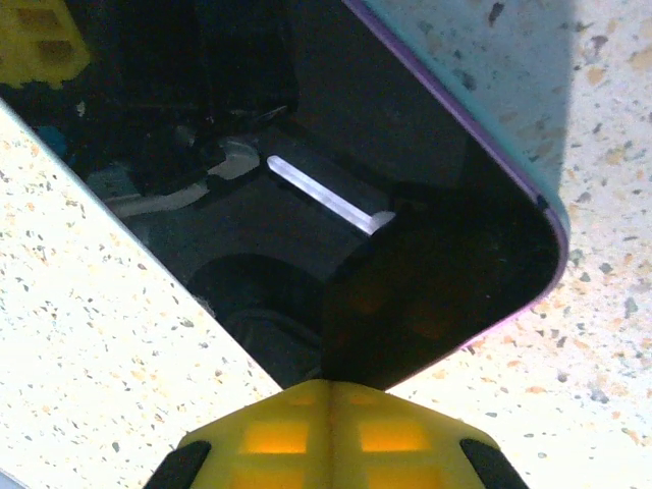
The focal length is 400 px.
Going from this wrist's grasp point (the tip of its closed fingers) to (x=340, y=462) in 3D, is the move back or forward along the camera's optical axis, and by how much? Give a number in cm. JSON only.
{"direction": "back", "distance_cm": 3.5}

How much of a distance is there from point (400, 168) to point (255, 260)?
0.04 metres

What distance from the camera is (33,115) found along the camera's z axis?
0.328ft

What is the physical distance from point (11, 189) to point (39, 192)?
0.035 ft

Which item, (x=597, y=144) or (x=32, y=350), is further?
(x=32, y=350)

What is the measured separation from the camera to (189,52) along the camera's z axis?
8.0 cm

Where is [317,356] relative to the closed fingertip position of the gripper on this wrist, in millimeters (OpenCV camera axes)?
(-4, -8, 5)

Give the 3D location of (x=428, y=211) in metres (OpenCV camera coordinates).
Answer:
(0.019, -0.007, 0.077)

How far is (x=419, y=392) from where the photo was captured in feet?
0.33

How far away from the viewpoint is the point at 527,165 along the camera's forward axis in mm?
76

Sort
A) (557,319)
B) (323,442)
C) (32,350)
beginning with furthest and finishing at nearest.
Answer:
(32,350)
(557,319)
(323,442)

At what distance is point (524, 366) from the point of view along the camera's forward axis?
9.1 cm

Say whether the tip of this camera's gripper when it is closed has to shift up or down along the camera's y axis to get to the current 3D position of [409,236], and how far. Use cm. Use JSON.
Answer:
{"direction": "up", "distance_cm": 3.7}

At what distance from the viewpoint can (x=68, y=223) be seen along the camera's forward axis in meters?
0.12

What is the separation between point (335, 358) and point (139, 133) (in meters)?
0.07

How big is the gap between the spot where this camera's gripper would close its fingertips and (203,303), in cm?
4.3

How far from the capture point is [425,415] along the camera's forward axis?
2.80 inches

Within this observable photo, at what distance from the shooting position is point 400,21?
7.3 cm

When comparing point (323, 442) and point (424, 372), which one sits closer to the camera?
point (323, 442)

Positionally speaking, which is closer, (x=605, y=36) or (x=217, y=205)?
(x=605, y=36)

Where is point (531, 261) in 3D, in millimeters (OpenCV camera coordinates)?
(38, 2, 73)

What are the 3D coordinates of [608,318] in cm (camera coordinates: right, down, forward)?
(5.8, 1.4, 8.1)

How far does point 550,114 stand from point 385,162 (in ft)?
0.10

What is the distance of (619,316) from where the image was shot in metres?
0.08

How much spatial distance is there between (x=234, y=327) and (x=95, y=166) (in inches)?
2.14

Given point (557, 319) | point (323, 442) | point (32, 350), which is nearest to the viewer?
point (323, 442)

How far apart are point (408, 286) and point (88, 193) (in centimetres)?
8.9
